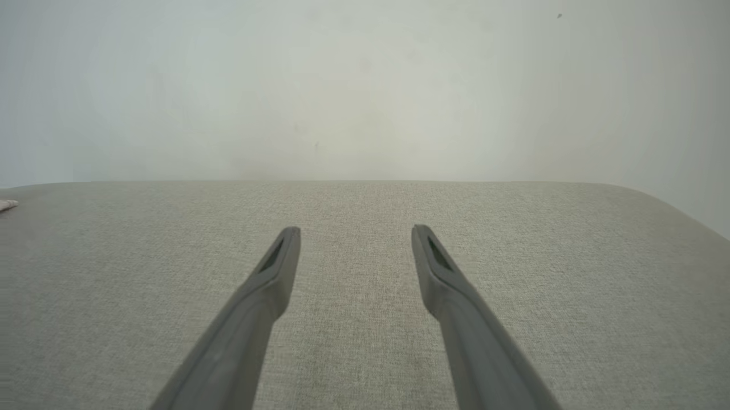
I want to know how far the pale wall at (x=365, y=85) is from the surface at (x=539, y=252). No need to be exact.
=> 37 cm.
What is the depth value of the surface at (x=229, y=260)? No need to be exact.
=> 23 cm.
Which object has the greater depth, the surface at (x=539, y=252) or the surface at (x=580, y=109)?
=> The surface at (x=580, y=109).
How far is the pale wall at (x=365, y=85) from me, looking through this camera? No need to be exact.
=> 46 cm.
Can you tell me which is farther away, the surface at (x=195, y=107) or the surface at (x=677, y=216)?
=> The surface at (x=195, y=107).
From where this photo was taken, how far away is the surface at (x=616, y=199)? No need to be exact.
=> 33 cm.
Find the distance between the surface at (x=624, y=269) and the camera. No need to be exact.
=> 22 cm.
